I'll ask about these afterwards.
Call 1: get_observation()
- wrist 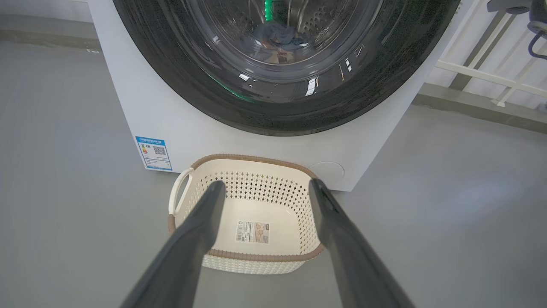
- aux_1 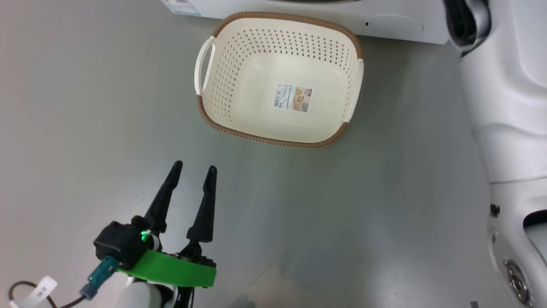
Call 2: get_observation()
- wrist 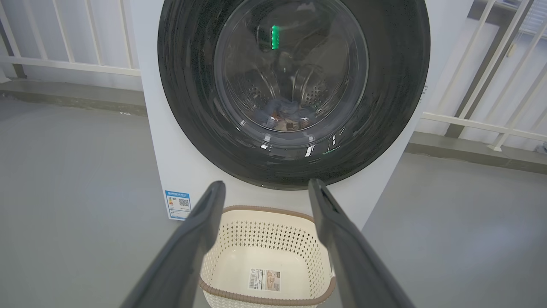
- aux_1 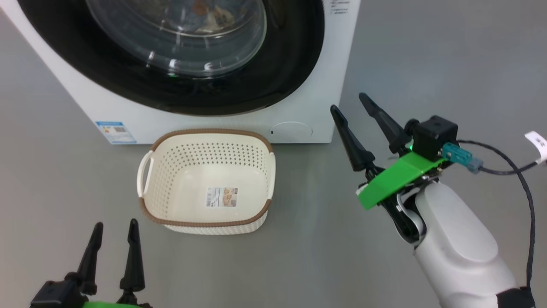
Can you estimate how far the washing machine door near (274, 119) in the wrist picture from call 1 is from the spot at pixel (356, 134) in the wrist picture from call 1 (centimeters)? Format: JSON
{"estimate_cm": 19.4}

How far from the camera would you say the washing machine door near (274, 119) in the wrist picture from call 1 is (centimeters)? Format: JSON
{"estimate_cm": 38.2}

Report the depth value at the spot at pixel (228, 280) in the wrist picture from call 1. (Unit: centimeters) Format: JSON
{"estimate_cm": 39.7}

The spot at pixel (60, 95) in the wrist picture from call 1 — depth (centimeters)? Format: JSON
{"estimate_cm": 71.2}

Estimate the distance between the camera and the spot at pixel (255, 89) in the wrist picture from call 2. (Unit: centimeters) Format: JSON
{"estimate_cm": 43.9}

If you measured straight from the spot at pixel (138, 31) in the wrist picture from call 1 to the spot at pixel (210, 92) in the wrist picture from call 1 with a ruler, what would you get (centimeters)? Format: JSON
{"estimate_cm": 13.1}

